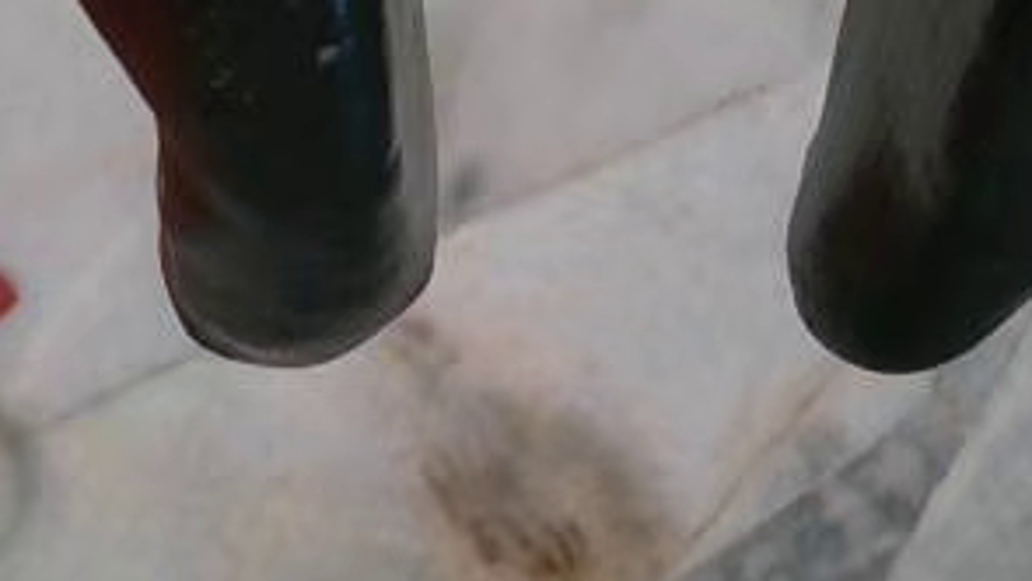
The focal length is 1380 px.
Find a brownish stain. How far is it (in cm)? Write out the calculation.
Pixel: (554, 526)
Edges: (439, 518), (588, 420)
Span in the image = sqrt((588 - 439)**2 + (518 - 420)**2) = 178 px
Actual span ~ 9.3 cm
Distance = focal length * actual span / span in the image = 1380 * 9.3 / 178 = 72.1 cm
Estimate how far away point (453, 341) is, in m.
0.676
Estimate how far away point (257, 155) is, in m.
0.069
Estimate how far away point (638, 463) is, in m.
0.742
